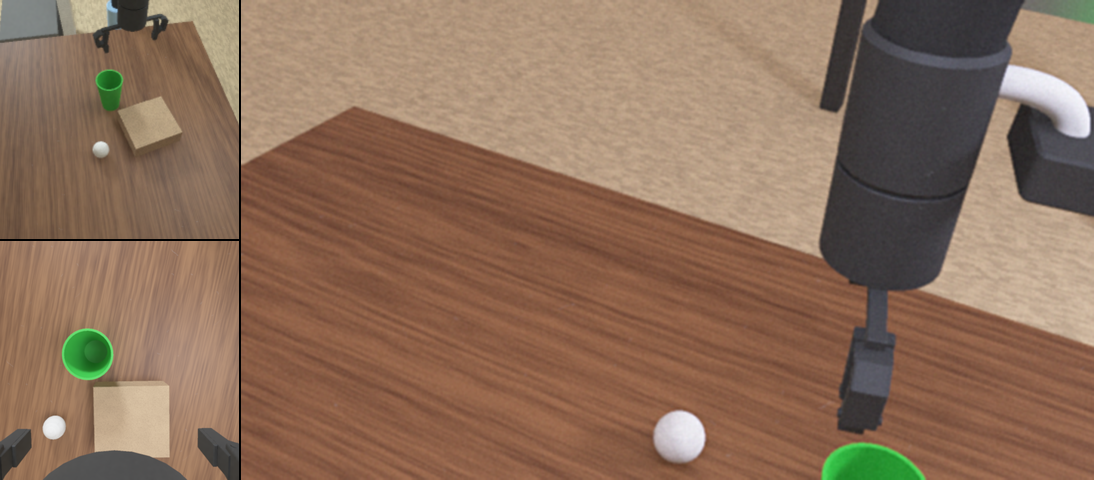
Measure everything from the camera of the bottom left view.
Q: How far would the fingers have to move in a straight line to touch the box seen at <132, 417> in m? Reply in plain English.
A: Approximately 0.226 metres.
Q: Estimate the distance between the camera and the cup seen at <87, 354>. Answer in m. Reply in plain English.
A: Approximately 0.377 metres.
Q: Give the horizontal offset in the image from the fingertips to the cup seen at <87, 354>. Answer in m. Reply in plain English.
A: 0.052 metres left to line up with the cup seen at <87, 354>.
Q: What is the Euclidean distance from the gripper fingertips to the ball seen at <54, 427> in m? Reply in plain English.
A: 0.265 metres away.
